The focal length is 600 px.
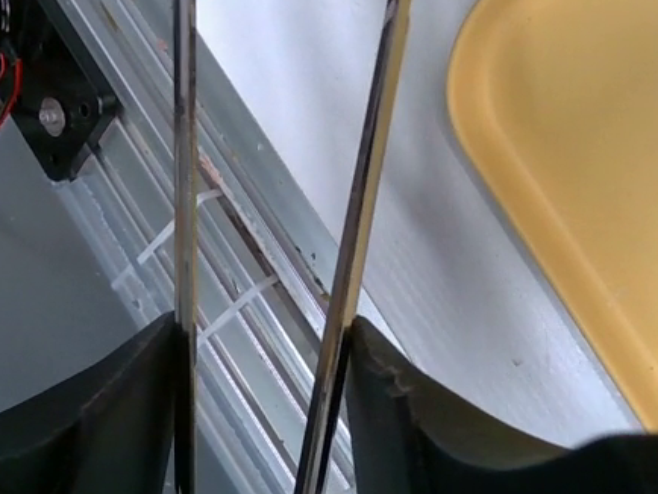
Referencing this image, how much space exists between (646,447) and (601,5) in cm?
16.2

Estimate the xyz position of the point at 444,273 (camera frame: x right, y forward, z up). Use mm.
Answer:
(41, 215, -10)

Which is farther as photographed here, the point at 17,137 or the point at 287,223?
the point at 17,137

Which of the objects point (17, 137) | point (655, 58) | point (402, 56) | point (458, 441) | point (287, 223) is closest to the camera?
point (458, 441)

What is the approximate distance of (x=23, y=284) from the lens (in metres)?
0.376

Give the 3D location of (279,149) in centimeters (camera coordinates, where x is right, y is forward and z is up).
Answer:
(-2.0, 24.0, 3.9)

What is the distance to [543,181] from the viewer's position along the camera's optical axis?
185 millimetres

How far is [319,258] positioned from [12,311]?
0.834ft

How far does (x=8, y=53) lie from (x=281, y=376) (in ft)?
0.725

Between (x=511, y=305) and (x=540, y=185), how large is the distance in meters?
0.043

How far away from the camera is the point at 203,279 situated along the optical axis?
0.943ft

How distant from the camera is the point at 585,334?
0.592 ft

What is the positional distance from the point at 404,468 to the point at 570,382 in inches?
5.70

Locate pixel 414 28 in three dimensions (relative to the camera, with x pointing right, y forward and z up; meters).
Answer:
(0.028, 0.198, 0.072)

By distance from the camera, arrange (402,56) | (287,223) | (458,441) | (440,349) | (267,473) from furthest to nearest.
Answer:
(267,473)
(287,223)
(440,349)
(402,56)
(458,441)

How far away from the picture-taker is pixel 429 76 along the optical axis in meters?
0.200

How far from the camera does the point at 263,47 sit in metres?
0.232

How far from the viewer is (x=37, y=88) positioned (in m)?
0.305

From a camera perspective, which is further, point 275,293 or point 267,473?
point 267,473

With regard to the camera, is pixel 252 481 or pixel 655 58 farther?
pixel 252 481

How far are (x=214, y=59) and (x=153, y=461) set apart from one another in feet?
0.615

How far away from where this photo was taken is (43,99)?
30.5cm

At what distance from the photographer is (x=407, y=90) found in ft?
0.674
